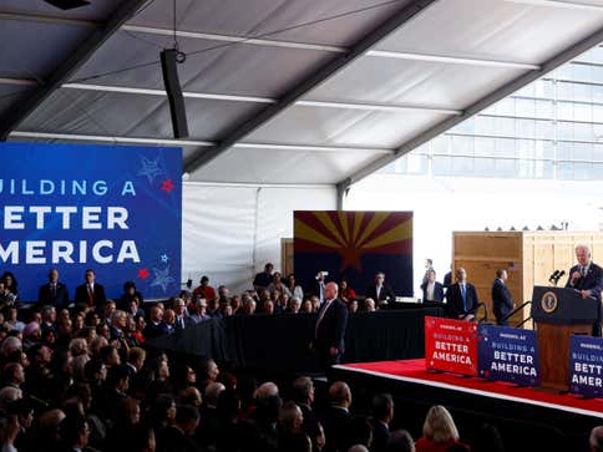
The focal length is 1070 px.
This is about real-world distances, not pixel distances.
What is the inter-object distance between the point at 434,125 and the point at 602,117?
13.6 metres

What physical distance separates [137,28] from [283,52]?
2.98 metres

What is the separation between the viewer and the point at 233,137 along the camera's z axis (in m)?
21.9

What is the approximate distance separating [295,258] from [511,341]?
453 inches

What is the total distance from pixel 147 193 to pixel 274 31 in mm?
3393

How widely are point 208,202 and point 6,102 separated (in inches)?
237

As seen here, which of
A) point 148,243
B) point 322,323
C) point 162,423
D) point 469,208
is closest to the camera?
point 162,423

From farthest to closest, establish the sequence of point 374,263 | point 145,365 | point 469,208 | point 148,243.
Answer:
point 469,208 > point 374,263 > point 148,243 > point 145,365

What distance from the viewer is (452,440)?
6.77m

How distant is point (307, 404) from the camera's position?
777 cm

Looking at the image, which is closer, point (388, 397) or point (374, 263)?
point (388, 397)

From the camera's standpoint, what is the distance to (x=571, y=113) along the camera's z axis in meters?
33.6

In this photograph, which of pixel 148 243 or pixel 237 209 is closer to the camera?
pixel 148 243

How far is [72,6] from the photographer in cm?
1069

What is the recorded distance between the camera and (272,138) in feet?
73.1

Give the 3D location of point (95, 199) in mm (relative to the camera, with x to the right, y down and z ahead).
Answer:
(-3361, -426, 17477)

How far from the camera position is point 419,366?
1211cm

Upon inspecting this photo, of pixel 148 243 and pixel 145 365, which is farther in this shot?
pixel 148 243

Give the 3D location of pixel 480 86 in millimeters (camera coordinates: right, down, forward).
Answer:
(3560, -2779, 21228)

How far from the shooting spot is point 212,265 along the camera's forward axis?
2416 cm

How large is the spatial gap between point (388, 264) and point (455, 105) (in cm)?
361

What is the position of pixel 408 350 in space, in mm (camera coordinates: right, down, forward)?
(1631, 1907, 16336)

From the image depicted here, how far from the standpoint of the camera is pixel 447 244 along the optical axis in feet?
91.5
